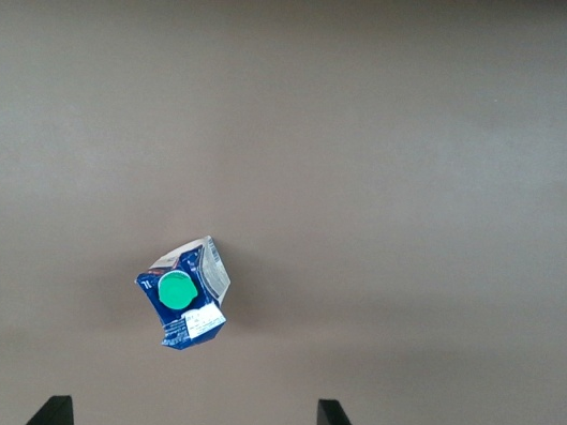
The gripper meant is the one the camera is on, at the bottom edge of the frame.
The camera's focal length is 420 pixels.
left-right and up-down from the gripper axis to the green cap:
3 centimetres left, then 0 centimetres up
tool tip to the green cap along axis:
23 centimetres
